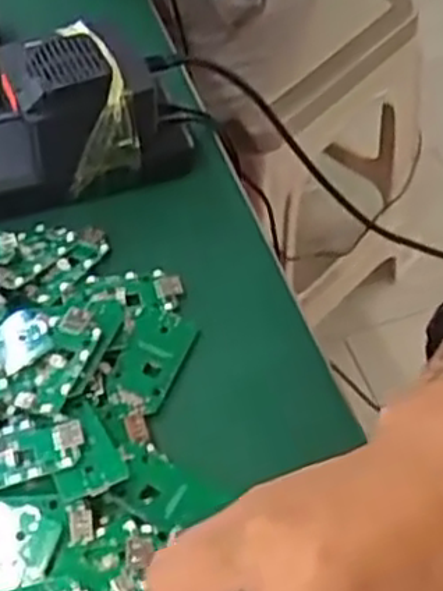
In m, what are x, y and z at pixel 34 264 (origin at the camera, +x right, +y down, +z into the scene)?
(-0.104, -0.017, 0.470)

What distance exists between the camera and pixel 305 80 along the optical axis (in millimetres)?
963

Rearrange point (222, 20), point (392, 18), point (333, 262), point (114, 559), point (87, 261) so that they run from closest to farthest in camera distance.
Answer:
point (114, 559)
point (87, 261)
point (222, 20)
point (392, 18)
point (333, 262)

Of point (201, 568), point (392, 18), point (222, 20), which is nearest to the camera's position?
point (201, 568)

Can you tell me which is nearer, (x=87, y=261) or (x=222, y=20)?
(x=87, y=261)

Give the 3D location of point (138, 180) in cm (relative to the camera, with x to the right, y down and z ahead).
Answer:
(-5.1, -7.0, 52.3)

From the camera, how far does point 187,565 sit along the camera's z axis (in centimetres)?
31.2

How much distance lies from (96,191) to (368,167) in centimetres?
92.5

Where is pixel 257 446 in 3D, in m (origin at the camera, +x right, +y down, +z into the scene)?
(0.016, 0.072, 0.418)

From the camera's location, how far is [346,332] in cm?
131.8

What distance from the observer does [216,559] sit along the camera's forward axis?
1.023ft

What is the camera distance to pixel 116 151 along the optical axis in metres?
0.495

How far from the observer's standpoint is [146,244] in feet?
1.634

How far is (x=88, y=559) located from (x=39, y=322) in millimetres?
121

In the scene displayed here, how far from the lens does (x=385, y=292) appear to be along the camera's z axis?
4.422 ft

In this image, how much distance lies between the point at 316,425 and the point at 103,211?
0.186 metres

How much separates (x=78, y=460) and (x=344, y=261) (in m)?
0.862

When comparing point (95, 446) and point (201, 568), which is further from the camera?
point (95, 446)

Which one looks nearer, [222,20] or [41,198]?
[41,198]

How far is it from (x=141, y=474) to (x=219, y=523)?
0.271ft

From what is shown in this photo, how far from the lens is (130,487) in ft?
1.317

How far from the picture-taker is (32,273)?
0.466 metres

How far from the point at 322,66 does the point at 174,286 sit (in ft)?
1.885
